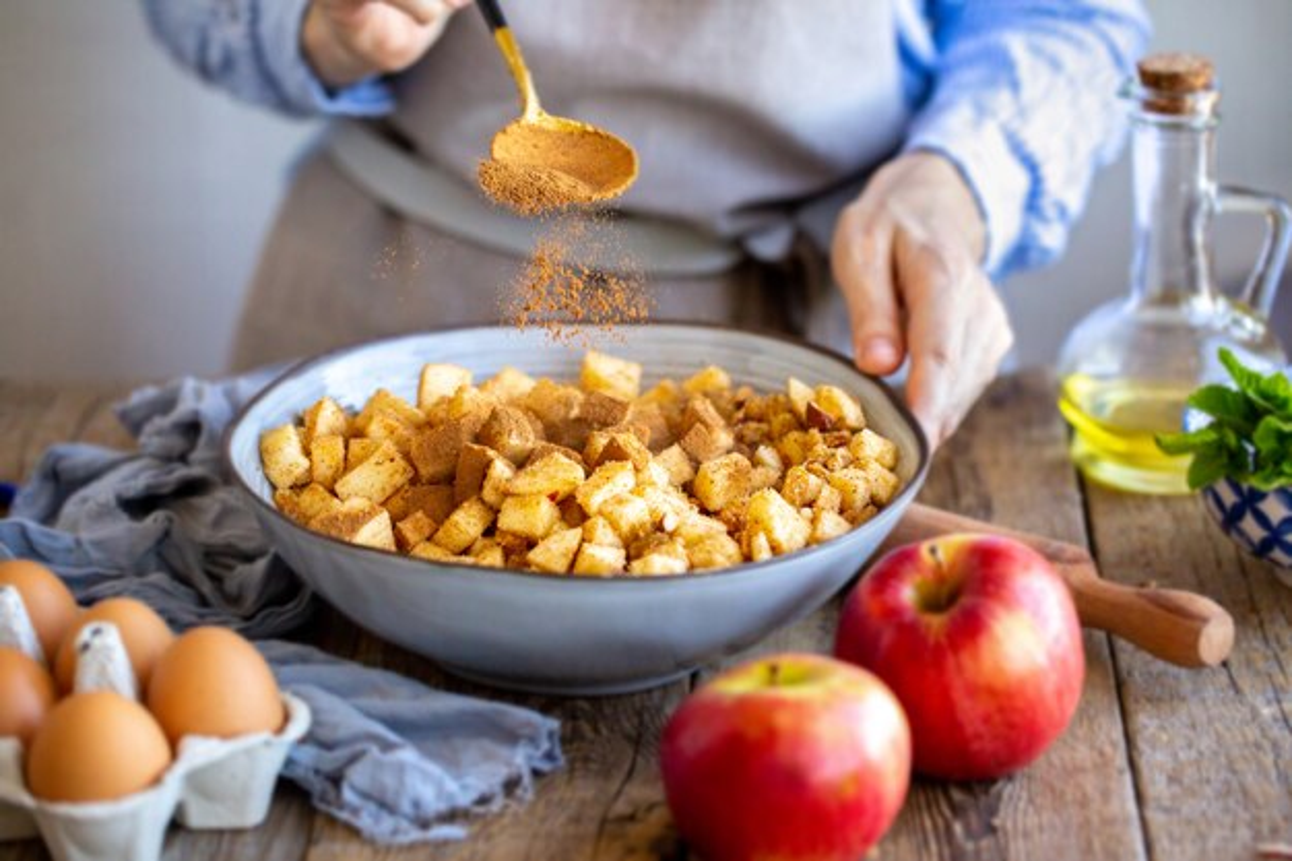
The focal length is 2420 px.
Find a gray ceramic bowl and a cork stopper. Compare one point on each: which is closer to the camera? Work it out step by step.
Gray ceramic bowl: at (541, 603), depth ~ 79.0 cm
Cork stopper: at (1177, 83), depth ~ 99.9 cm
Comparison: 79.0 < 99.9
Answer: gray ceramic bowl
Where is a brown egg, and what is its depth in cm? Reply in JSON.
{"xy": [95, 750], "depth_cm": 72.7}
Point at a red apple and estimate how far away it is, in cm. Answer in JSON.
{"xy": [971, 651], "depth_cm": 78.0}
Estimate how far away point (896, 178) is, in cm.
109.2
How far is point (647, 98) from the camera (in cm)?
115.4
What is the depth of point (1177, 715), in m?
0.843
